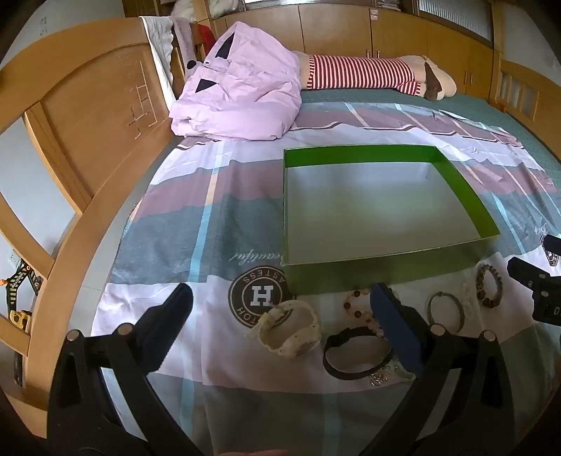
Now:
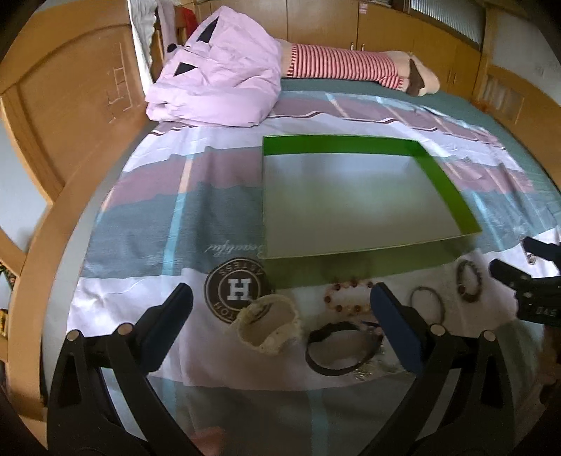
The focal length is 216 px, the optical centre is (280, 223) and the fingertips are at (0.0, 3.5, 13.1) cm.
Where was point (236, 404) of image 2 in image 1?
[252, 405]
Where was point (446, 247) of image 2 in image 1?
[466, 252]
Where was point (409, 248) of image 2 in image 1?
[428, 253]
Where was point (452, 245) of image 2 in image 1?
[471, 249]
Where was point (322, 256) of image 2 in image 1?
[340, 262]
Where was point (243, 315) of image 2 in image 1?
[264, 320]
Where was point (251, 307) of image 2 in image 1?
[272, 312]
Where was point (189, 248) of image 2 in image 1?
[215, 256]
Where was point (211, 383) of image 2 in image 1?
[230, 384]
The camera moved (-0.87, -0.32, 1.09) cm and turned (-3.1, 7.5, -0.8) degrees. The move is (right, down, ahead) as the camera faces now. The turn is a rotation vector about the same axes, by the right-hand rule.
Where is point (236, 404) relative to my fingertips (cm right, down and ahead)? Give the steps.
In image 1: (252, 405)
Lens distortion: too large to triangulate
Estimated depth ≈ 14.9 cm
Right of the camera ≈ -4.2 cm
Down from the camera ≈ 17.4 cm
Offset = (right, down, depth) − fingertips = (-4.2, 17.4, 14.9) − (0.0, 3.5, 13.1) = (-4.2, 13.9, 1.8) cm
Would the fingertips close on that exact spot? no
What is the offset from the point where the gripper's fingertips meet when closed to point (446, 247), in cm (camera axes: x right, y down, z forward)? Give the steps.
In image 1: (466, 252)
Lens distortion: too large to triangulate
Estimated depth ≈ 19.7 cm
Right of the camera ≈ 19.5 cm
Down from the camera ≈ 2.9 cm
Offset = (right, down, depth) − fingertips = (19.5, 2.9, 19.7) − (0.0, 3.5, 13.1) = (19.5, -0.6, 6.6) cm
Would the fingertips close on that exact spot? no
